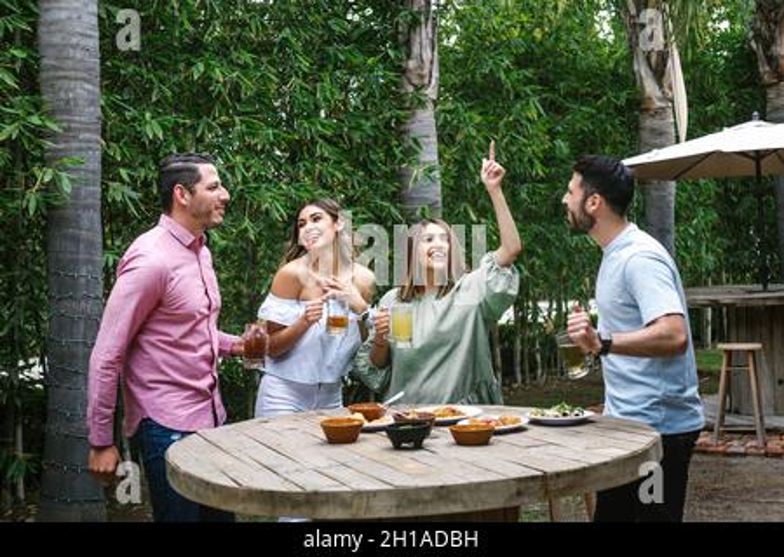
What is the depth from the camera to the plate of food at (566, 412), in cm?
279.3
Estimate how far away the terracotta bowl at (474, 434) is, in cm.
248.8
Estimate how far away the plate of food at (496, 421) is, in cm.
269.5
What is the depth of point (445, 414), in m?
2.90
